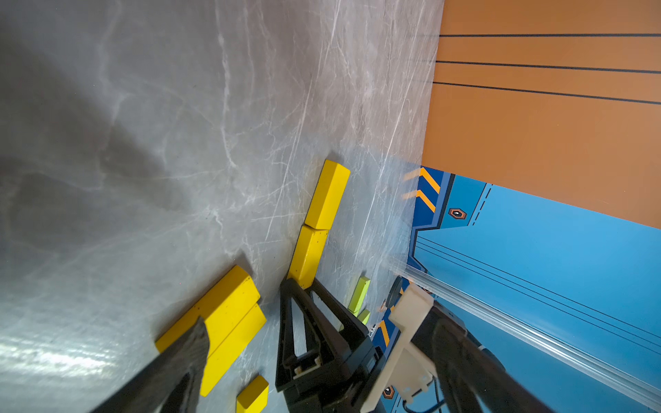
> In the gripper's own frame, what is the left/right and up/down move toward the yellow block at (x=334, y=178) in centimetres?
1.0 cm to the right; 1.2 cm up
> quick check: the small block at (x=308, y=251) left or right of the tool tip
left
> tcp to the yellow block at (x=334, y=178) along the approach axis, how far
(in centimetres)
13.5 cm
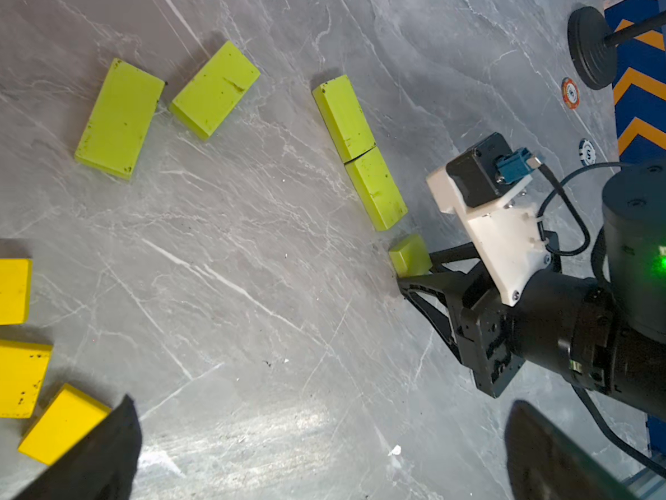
> In the gripper's own frame, what is the left/right and up/down move toward the lime-green block at (x=112, y=141) in centimetres?
12.1 cm to the left; 2.4 cm up
> quick check: the lime-green brick at (x=369, y=174) left or right of the tool tip
right
> tcp to the green brick at (x=336, y=99) along the approach axis, how far
(in centimetres)
24.0 cm
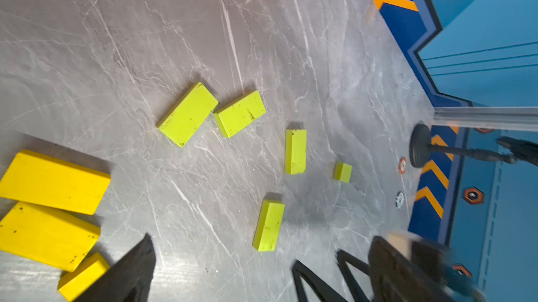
> quick check: the lime-green rectangular block at (x=235, y=116) left or right of the tool tip
left
> tcp to the lime-green rectangular block at (x=235, y=116) along the approach axis, how far
(in centimetres)
16.7 cm
